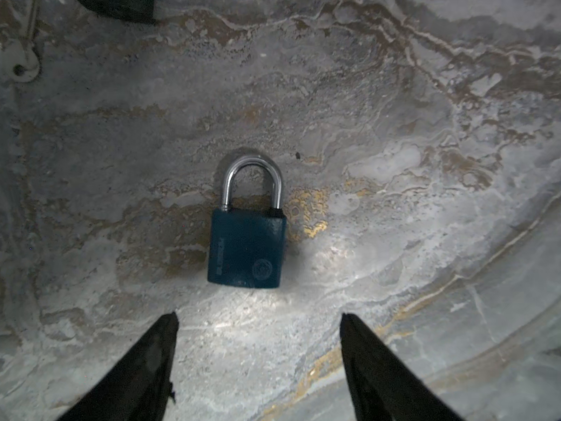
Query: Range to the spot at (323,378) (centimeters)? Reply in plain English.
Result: From the lens, the spot at (323,378) is about 14.6 cm away.
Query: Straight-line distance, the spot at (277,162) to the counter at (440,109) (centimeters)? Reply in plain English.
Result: From the spot at (277,162) to the counter at (440,109) it is 8.8 cm.
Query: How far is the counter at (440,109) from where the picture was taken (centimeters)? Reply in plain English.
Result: The range from the camera to the counter at (440,109) is 12.7 cm.
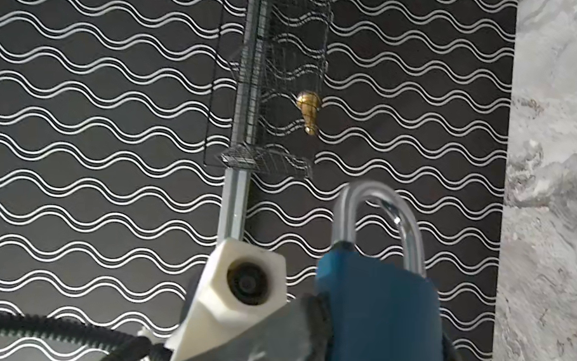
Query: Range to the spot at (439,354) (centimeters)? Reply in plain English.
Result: From the lens, the spot at (439,354) is about 9.9 cm away.
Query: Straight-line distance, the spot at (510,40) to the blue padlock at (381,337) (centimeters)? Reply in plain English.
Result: From the spot at (510,40) to the blue padlock at (381,337) it is 72.1 cm.
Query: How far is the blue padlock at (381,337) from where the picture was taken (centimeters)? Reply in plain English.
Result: The range from the camera to the blue padlock at (381,337) is 9.3 cm.
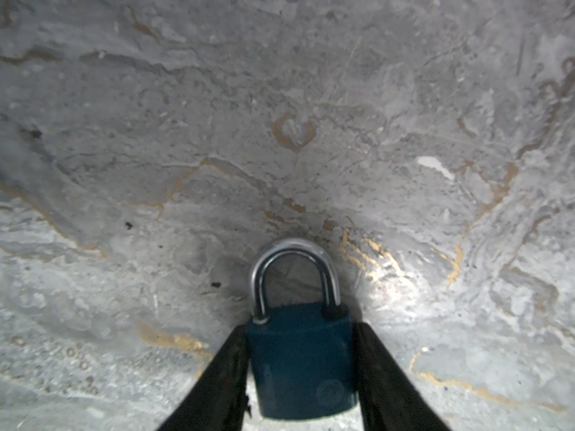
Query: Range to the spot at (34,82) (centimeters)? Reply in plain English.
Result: From the lens, the spot at (34,82) is about 8.4 cm away.
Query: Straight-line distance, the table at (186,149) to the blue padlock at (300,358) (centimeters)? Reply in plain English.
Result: From the table at (186,149) to the blue padlock at (300,358) it is 7.7 cm.
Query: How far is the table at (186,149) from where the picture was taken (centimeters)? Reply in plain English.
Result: The range from the camera to the table at (186,149) is 8.5 cm.
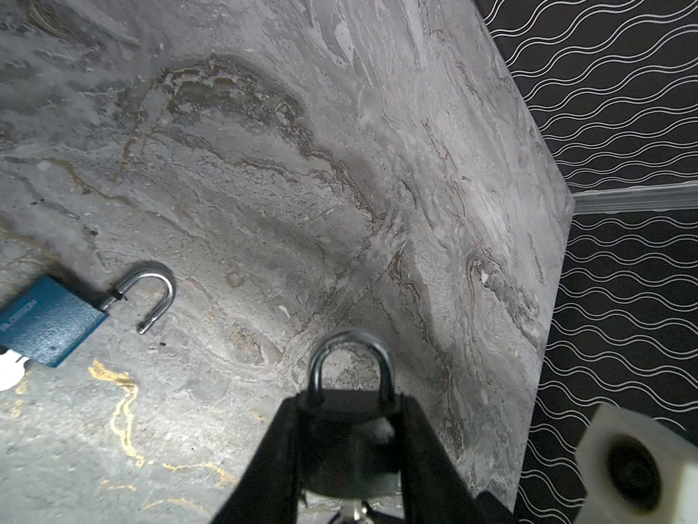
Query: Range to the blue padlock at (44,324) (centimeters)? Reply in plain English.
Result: From the lens, the blue padlock at (44,324) is about 16.1 cm away.
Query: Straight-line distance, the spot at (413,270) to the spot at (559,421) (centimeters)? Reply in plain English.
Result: From the spot at (413,270) to the spot at (559,421) it is 49.5 cm.
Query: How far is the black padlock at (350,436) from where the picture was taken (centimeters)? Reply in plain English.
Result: The range from the camera to the black padlock at (350,436) is 8.1 cm.
